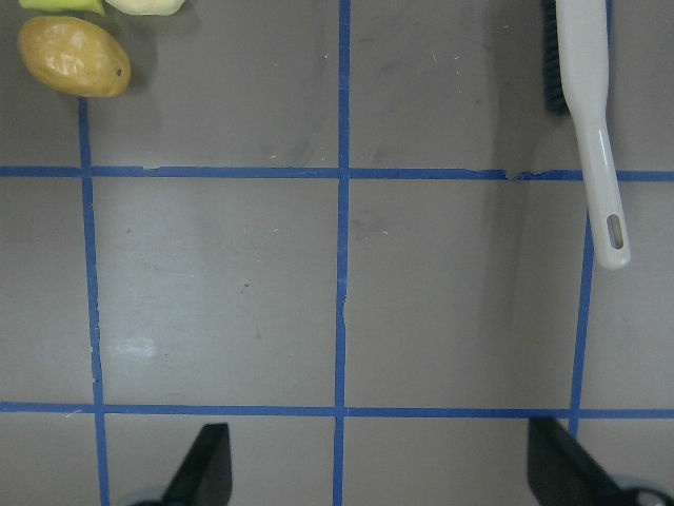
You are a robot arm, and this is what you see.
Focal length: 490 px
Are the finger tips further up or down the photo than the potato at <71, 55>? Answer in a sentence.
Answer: In the photo, the finger tips appear further down.
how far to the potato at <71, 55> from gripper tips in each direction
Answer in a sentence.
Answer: To land the fingertips on the potato at <71, 55>, translate the gripper 23.1 cm to the left, 19.3 cm up and 25.1 cm forward.
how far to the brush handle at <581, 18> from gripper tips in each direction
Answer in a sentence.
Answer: To land the fingertips on the brush handle at <581, 18>, translate the gripper 18.1 cm to the right, 22.3 cm up and 25.8 cm forward.
